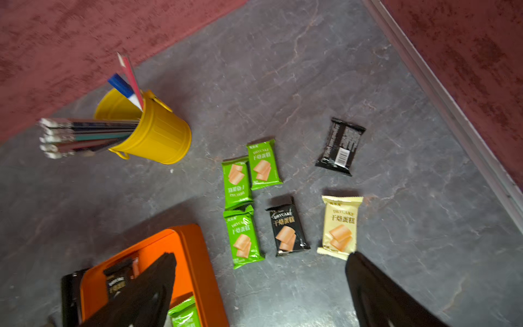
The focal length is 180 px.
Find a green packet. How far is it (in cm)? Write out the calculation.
Pixel: (242, 237)
Endpoints: (229, 239), (255, 234)
Size in the image = sqrt((255 - 229)**2 + (239 - 234)**2) = 26 px
True size ~ 4.3 cm
Distance = focal length * true size / size in the image = 180 * 4.3 / 26 = 29.8 cm
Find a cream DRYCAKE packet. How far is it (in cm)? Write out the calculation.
Pixel: (338, 244)
Endpoints: (324, 225), (356, 228)
Size in the image = sqrt((356 - 324)**2 + (228 - 225)**2) = 32 px
True size ~ 4.3 cm
Distance = focal length * true size / size in the image = 180 * 4.3 / 32 = 24.2 cm
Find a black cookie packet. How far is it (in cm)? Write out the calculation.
Pixel: (336, 157)
Endpoints: (333, 170), (348, 122)
Size in the image = sqrt((348 - 333)**2 + (170 - 122)**2) = 50 px
True size ~ 7.4 cm
Distance = focal length * true size / size in the image = 180 * 7.4 / 50 = 26.6 cm
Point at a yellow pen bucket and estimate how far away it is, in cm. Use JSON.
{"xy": [158, 141], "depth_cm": 29.5}
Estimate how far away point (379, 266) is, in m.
0.251
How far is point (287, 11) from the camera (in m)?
0.378
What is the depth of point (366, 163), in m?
0.283
